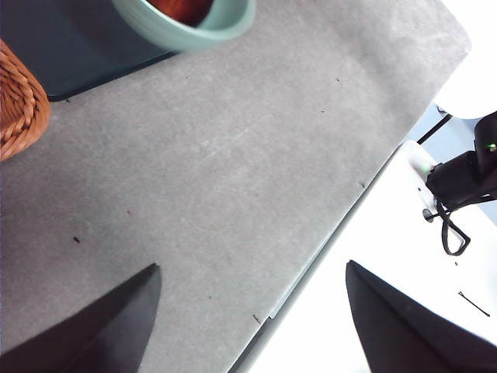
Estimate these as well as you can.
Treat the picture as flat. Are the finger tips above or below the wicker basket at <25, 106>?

below

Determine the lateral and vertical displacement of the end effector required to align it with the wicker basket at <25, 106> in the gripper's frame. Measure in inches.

5.8 in left, then 1.6 in up

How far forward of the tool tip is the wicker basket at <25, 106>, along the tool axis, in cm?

12.3 cm

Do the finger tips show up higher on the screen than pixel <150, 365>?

yes

